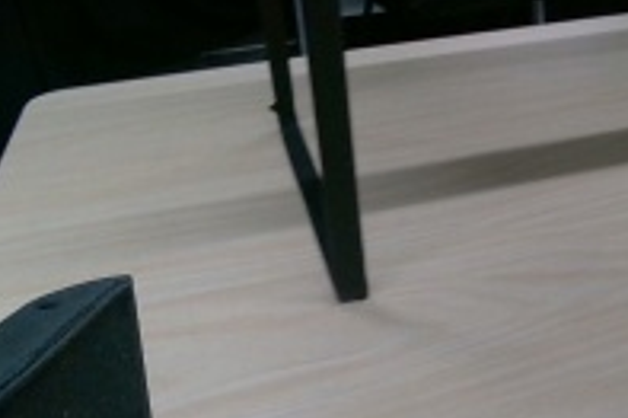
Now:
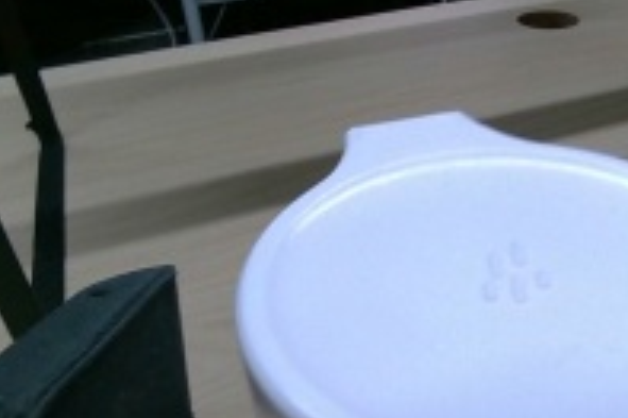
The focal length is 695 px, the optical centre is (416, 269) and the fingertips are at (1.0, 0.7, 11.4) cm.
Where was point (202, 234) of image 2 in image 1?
[456, 204]
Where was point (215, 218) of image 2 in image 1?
[462, 192]
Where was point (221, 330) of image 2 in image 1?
[502, 282]
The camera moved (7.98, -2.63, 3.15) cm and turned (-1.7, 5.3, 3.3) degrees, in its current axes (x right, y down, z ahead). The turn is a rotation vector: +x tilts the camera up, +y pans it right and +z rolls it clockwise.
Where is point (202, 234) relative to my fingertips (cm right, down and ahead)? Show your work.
In image 1: (456, 204)
Lens distortion: small
Corrected for the turn = (456, 204) rotated by (1.7, -5.3, -3.3) degrees = (387, 183)
Disparity in x = 387 - 202 = 185 px
Pixels from centre = 387 - 416 = -29 px
Depth = (focal length * move right - pixels from centre * move ahead) / disparity = (695 * 7.98 - (-29) * 3.15) / 185 = (5546.1 - (-91.35)) / 185 = 5637.45 / 185 = 30.5 cm
Right of the camera = (x - centre x) * depth / focal length = (202 - 416) * 30.5 / 695 = -9.4 cm
Down from the camera = (y - centre y) * depth / focal length = (234 - 269) * 30.5 / 695 = -1.5 cm
From the fingertips = (right, down, depth) - fingertips = (-9.4, -1.5, 30.5) - (1.0, 0.7, 11.4) = (-10.4, -2.2, 19.1) cm
If I closed now, would that point be between the fingertips? no
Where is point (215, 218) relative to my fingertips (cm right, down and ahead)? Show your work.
In image 1: (462, 192)
Lens distortion: small
Corrected for the turn = (462, 192) rotated by (1.7, -5.3, -3.3) degrees = (393, 171)
Disparity in x = 393 - 215 = 178 px
Pixels from centre = 393 - 416 = -23 px
Depth = (focal length * move right - pixels from centre * move ahead) / disparity = (695 * 7.98 - (-23) * 3.15) / 178 = (5546.1 - (-72.45)) / 178 = 5618.55 / 178 = 31.6 cm
Right of the camera = (x - centre x) * depth / focal length = (215 - 416) * 31.6 / 695 = -9.1 cm
Down from the camera = (y - centre y) * depth / focal length = (218 - 269) * 31.6 / 695 = -2.3 cm
From the fingertips = (right, down, depth) - fingertips = (-9.1, -2.3, 31.6) - (1.0, 0.7, 11.4) = (-10.1, -3.0, 20.2) cm
If I closed now, would that point be between the fingertips? no
